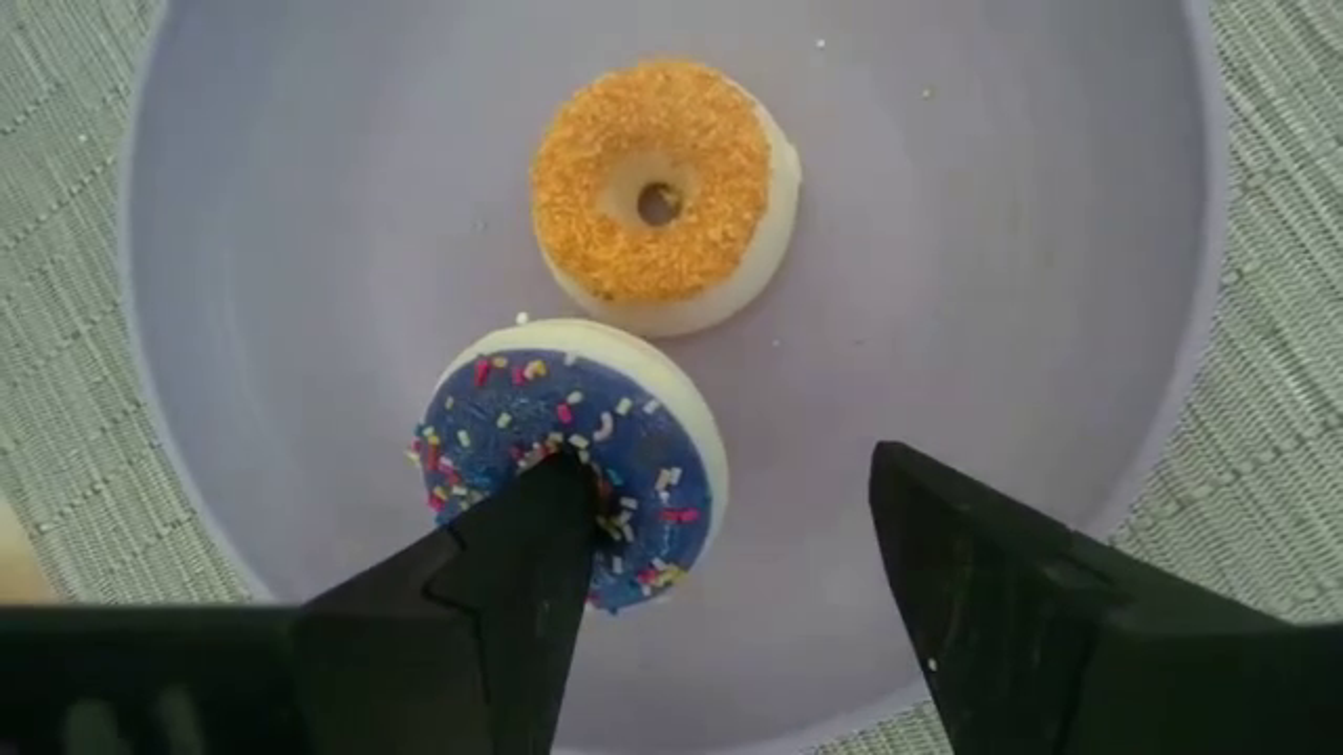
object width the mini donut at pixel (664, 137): 46 millimeters
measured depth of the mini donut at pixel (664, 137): 118 millimeters
